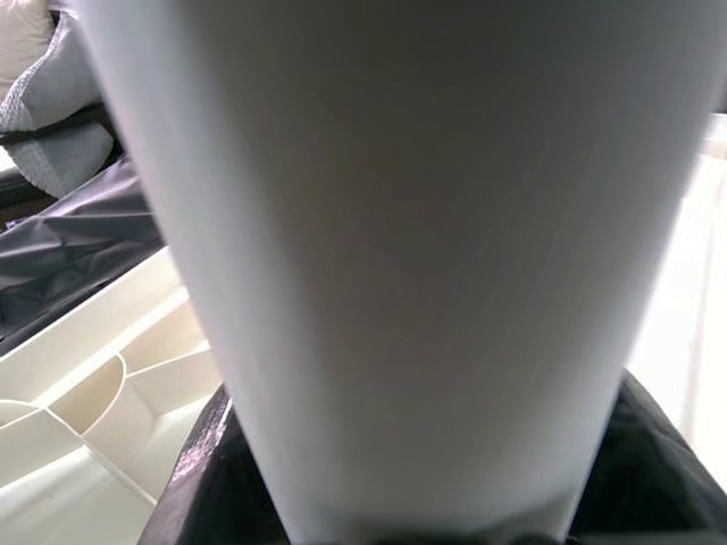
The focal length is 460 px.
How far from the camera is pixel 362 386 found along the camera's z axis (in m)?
0.05

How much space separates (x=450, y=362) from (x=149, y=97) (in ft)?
0.13

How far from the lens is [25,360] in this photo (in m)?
0.22

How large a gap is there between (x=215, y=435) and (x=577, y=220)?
0.181 feet

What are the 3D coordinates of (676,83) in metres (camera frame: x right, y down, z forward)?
(0.028, -0.016, 0.041)

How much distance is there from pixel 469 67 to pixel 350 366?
0.106 ft

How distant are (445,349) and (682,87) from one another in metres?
0.03

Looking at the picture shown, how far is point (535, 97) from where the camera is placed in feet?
0.13

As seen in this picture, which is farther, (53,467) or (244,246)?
(53,467)

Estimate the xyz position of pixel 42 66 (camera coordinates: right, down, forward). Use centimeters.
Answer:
(-55.4, -34.3, 78.1)

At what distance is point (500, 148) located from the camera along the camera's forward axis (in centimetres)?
4.0

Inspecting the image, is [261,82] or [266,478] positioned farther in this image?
[266,478]

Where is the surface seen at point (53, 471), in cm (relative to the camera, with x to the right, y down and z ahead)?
(-12.7, 8.4, 18.5)

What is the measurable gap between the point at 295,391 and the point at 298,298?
0.045 ft

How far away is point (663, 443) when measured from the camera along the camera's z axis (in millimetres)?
62

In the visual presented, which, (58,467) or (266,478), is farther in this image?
(58,467)

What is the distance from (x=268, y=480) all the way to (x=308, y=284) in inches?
1.42

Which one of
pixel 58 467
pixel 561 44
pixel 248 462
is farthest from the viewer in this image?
pixel 58 467

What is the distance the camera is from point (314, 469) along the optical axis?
0.201ft

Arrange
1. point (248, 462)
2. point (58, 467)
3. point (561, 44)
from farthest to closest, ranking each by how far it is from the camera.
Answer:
1. point (58, 467)
2. point (248, 462)
3. point (561, 44)

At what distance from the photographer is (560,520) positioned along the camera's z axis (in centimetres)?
6.8

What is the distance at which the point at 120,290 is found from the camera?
0.27 m

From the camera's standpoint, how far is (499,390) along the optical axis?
5.3cm
